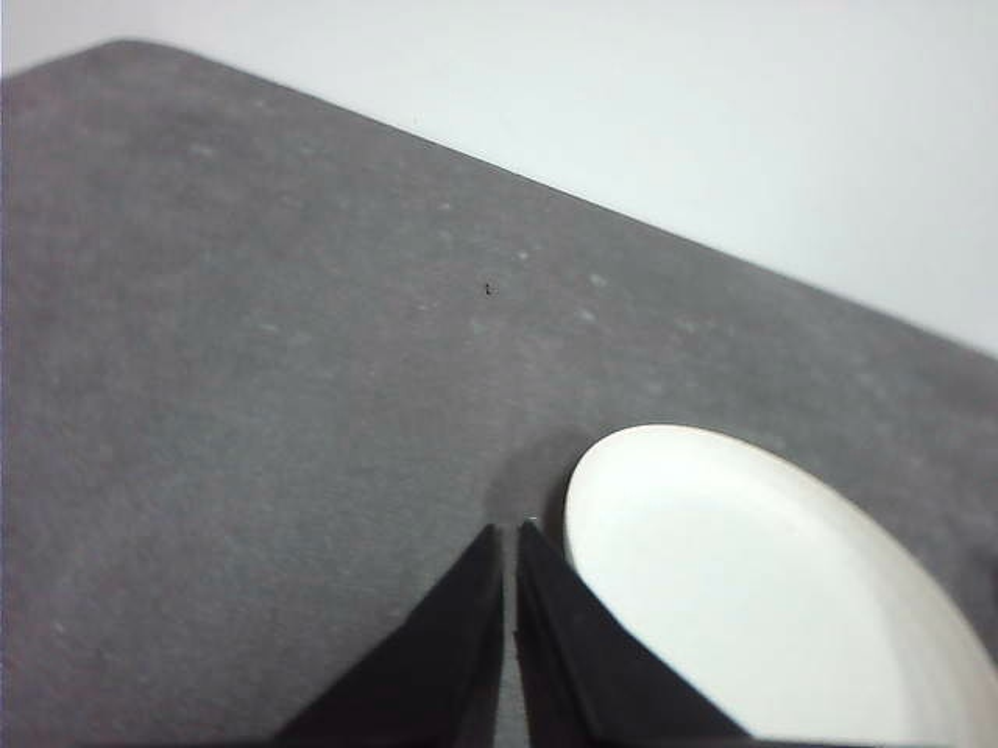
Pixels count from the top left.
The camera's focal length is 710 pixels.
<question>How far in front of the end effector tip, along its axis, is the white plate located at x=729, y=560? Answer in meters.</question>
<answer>about 0.180 m</answer>
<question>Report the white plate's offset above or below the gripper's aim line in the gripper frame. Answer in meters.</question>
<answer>0.130 m down</answer>
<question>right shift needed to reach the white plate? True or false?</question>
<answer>true</answer>
